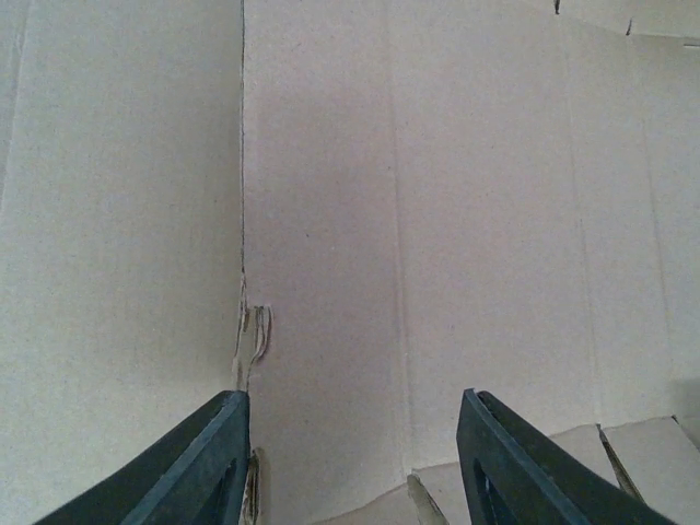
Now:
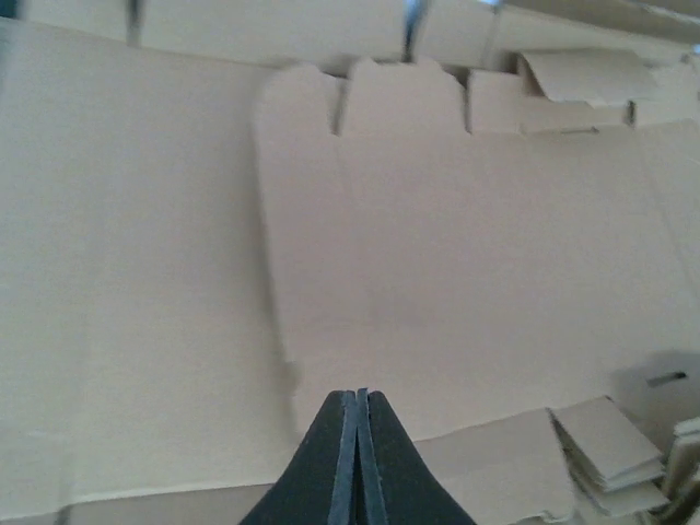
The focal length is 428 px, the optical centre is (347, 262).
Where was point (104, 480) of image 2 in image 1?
out of view
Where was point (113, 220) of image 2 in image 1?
[54, 129]
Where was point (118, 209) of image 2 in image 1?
[62, 113]
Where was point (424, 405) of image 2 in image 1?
hidden
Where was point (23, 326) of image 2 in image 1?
out of view
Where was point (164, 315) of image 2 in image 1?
[130, 281]
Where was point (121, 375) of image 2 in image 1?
[64, 370]
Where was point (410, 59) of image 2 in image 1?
out of view
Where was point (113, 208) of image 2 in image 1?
[54, 111]
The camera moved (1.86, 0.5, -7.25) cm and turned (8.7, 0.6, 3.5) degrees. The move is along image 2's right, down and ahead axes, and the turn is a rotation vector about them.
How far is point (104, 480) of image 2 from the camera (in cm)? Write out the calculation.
Same point in image 1: out of view, so can't triangulate
Depth ≈ 17.4 cm
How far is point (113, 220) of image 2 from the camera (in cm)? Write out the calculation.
Same point in image 1: (54, 129)
Lens distortion: small
With the camera's turn undone = (54, 129) rotated by (-8.7, -0.6, -3.5) degrees = (51, 214)
Shift in x = 51 − 113 = -62 px
Pixels from centre = 51 − 347 = -296 px
Depth = (focal length × move right − pixels from centre × move ahead) ÷ shift = (428 × 1.86 − (-296) × (-7.25)) ÷ (-62) = (796.08 − 2146) ÷ (-62) = -1349.92 ÷ (-62) = 21.8 cm
